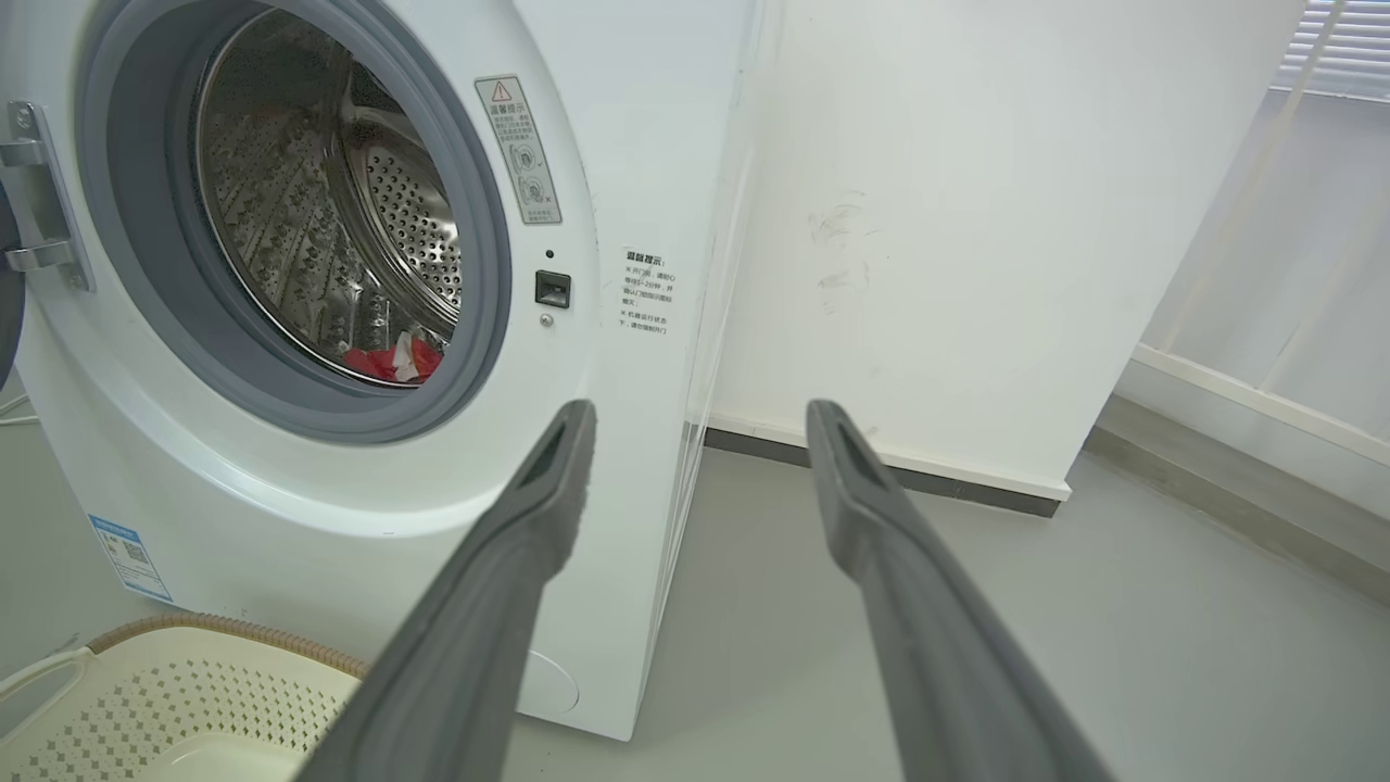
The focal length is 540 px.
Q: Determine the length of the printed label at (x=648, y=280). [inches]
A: 1.8 in
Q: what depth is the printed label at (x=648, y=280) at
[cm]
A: 31.2 cm
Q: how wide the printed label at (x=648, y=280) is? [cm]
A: 3.3 cm
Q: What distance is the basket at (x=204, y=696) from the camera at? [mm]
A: 471 mm
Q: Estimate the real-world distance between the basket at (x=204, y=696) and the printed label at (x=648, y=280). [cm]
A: 57.6 cm
